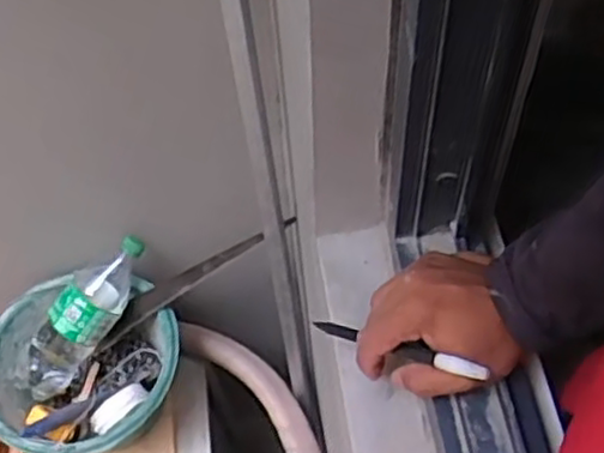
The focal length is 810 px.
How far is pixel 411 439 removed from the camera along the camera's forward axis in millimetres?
608

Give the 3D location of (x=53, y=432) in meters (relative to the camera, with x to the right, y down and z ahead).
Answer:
(-0.357, 0.295, 1.179)

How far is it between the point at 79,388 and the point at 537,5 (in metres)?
1.013

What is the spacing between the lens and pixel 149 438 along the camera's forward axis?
1318mm

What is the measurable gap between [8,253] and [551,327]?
91.7 cm

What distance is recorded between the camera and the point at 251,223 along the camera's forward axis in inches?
47.86

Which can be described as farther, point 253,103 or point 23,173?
point 23,173

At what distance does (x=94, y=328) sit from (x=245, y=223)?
270mm

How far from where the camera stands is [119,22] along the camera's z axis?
0.997m

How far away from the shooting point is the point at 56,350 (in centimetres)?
126.7

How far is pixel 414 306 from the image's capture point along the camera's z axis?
0.549 metres

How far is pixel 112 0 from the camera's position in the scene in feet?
3.185

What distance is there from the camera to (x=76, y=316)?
3.930 feet

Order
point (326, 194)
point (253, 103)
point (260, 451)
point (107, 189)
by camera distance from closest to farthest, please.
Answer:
1. point (326, 194)
2. point (253, 103)
3. point (107, 189)
4. point (260, 451)

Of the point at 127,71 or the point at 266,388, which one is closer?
the point at 127,71

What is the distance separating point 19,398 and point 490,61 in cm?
99.0

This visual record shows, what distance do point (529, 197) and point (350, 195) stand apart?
1.400m

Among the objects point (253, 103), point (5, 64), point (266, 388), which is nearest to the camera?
point (253, 103)

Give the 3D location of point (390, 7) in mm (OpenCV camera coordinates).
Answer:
(54, -135, 500)

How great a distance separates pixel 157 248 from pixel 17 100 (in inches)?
11.71

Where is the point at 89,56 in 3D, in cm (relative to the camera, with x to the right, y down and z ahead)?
(-26.9, -21.4, 103.6)

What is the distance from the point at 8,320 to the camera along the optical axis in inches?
49.43

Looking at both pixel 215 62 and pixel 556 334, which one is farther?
pixel 215 62
